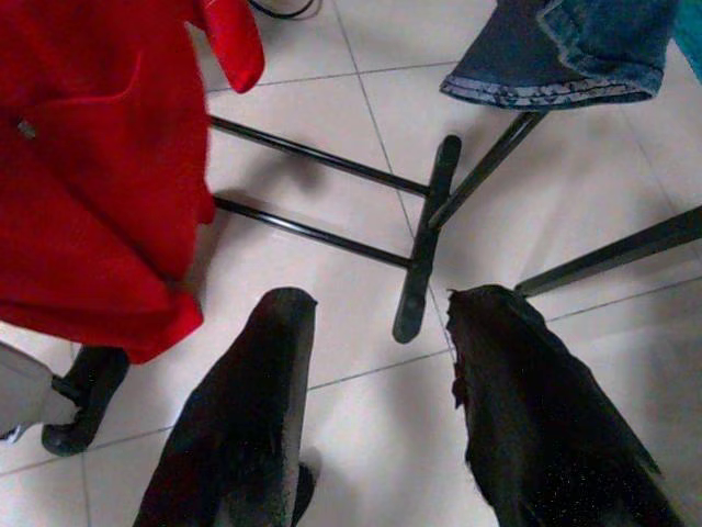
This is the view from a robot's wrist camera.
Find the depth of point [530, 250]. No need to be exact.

Looks like 76 cm.

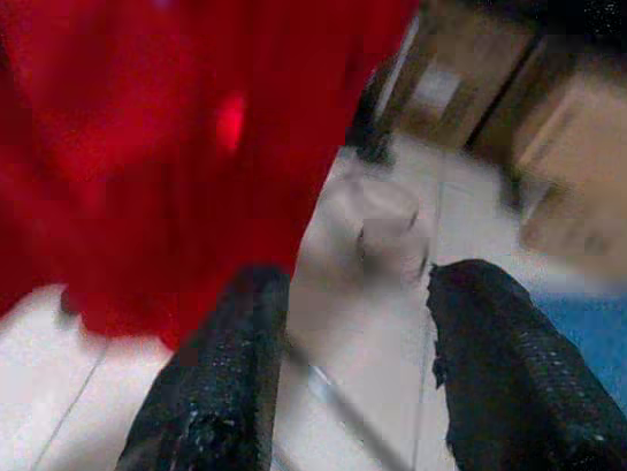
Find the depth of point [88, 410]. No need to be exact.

Looks like 71 cm.

